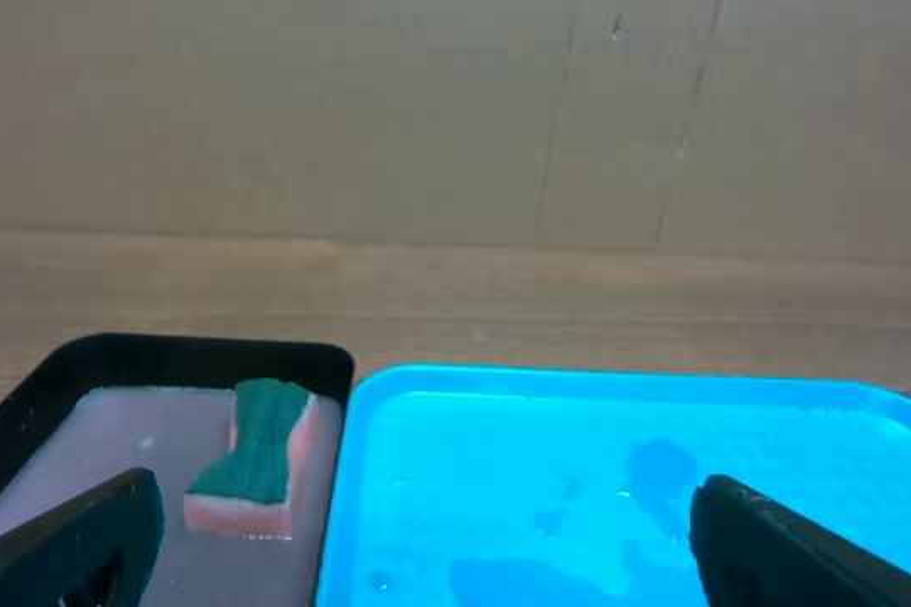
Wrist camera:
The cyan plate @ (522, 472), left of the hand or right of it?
right
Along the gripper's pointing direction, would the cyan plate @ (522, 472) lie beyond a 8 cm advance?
yes
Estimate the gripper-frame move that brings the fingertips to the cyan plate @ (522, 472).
right 5.6 cm, down 16.0 cm, forward 17.7 cm
